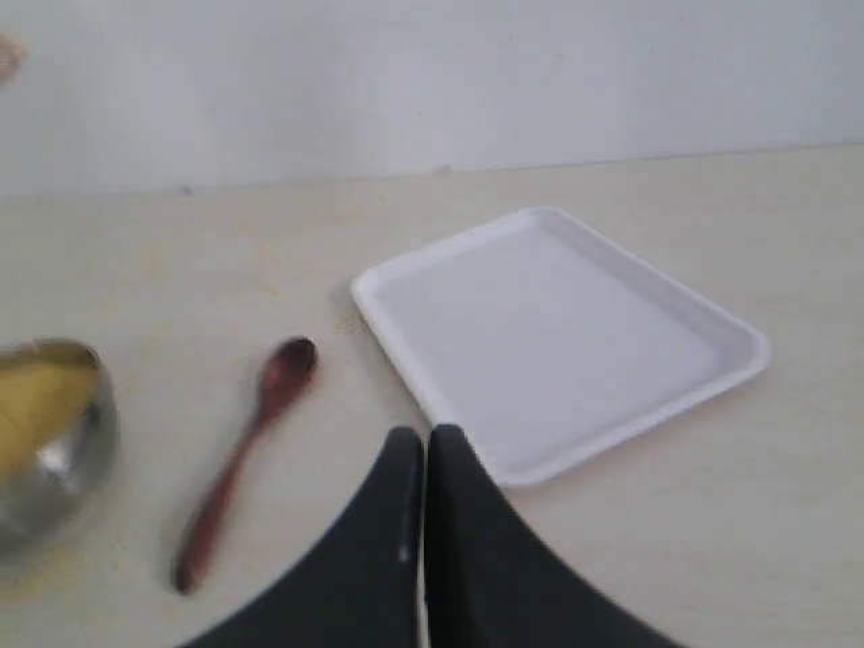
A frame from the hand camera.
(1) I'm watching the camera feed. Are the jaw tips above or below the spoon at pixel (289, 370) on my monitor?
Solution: below
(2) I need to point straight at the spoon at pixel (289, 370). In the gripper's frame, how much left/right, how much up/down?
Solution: 92 millimeters left, then 136 millimeters down
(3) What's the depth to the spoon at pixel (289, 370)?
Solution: 458 millimeters
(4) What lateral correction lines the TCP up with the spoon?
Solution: 92 millimeters left
